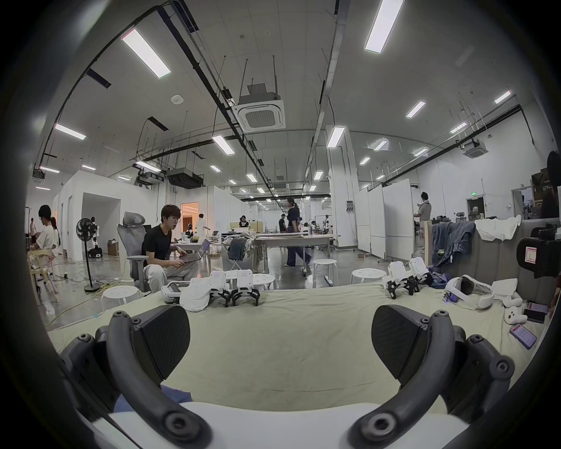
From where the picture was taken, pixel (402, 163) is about six hundred fifty-seven centimetres away.
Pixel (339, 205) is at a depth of five hundred ninety-five centimetres.
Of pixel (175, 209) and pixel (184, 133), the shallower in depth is pixel (175, 209).
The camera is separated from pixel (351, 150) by five hundred ninety centimetres.
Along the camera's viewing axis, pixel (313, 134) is six hundred twenty-seven centimetres out.
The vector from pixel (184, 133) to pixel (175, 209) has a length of six hundred ten centimetres.
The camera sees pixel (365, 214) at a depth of four hundred sixty-one centimetres.
